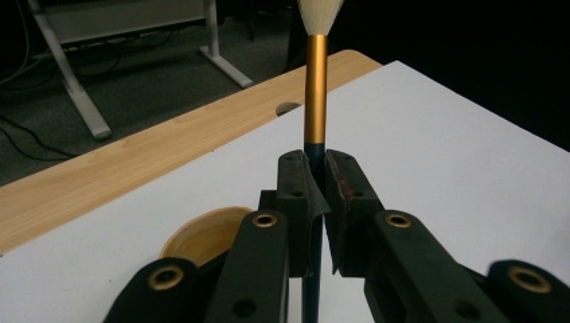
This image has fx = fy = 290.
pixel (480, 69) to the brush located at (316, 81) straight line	68.5 centimetres.
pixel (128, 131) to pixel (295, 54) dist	86.1 centimetres.
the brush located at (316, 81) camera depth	10.5 centimetres.
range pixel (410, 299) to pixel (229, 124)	37.0 centimetres.
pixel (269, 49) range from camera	191.2 centimetres.
